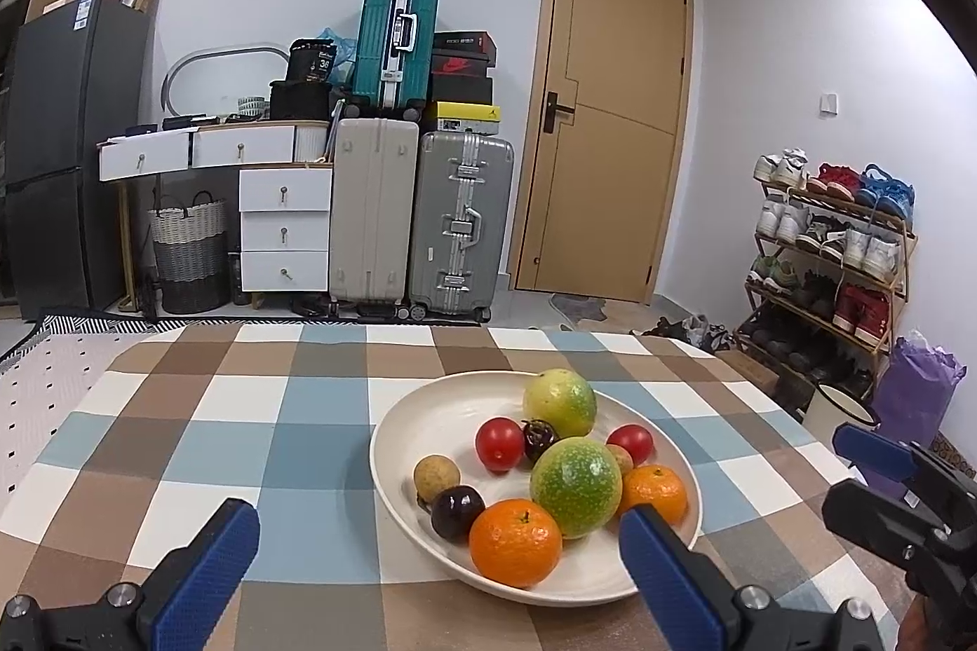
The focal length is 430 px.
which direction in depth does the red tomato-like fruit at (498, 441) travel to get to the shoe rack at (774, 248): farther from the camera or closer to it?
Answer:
farther
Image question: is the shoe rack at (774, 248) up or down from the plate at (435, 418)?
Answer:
up
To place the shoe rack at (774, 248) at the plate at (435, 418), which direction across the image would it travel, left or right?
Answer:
left
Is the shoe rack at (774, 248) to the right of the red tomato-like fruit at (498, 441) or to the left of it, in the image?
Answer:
right
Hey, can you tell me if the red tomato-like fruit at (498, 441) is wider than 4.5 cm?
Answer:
no
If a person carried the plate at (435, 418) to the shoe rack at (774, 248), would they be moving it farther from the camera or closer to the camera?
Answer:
farther
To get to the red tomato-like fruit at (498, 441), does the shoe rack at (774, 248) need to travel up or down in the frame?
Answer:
down
